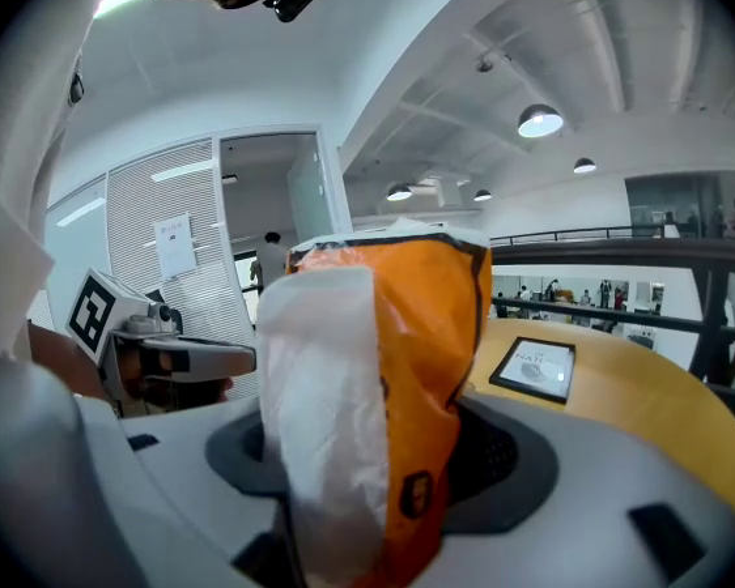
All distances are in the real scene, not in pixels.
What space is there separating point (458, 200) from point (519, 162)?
2077mm

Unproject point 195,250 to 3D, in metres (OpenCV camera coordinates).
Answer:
(-1.315, -0.332, 1.227)

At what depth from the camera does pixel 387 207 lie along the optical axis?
456.8cm

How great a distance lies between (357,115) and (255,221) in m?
2.75

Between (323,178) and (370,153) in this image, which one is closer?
(323,178)

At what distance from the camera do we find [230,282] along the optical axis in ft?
4.51

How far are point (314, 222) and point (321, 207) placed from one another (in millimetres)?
234

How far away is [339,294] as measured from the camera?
0.217ft

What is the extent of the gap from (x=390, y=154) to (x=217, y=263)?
4.01 meters

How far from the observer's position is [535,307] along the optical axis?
0.61 meters

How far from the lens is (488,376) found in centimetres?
35.2

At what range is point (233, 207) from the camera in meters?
2.94

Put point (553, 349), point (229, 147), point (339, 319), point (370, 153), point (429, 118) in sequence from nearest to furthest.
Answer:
point (339, 319) < point (553, 349) < point (229, 147) < point (429, 118) < point (370, 153)

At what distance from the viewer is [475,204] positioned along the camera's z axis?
16.845 feet

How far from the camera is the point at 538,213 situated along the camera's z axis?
3684mm

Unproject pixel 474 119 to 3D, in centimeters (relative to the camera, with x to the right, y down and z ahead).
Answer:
(195.0, -326.8, 265.9)

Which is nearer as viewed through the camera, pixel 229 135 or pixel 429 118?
pixel 229 135
